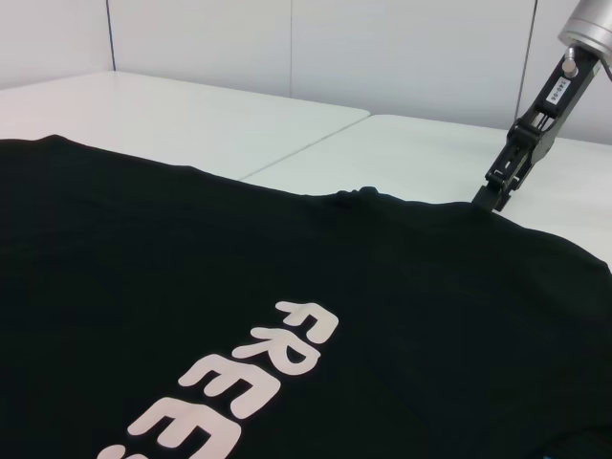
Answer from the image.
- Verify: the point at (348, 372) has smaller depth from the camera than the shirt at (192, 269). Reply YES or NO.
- YES
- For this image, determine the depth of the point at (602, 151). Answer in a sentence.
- Looking through the camera, the point at (602, 151) is about 74.3 centimetres away.
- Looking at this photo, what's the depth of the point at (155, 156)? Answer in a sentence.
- Along the camera's viewing axis, the point at (155, 156) is 68.7 centimetres out.
